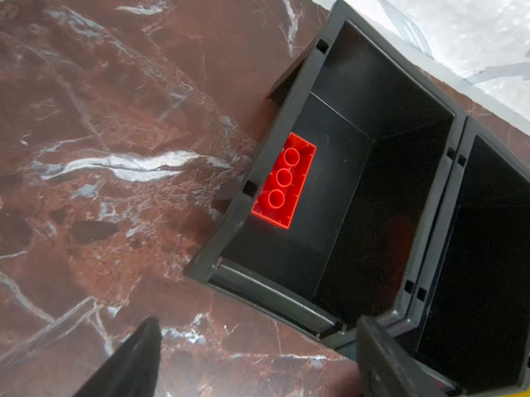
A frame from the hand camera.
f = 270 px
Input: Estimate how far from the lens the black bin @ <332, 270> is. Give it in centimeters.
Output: 22.3 cm.
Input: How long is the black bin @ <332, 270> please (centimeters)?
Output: 18.0 cm.
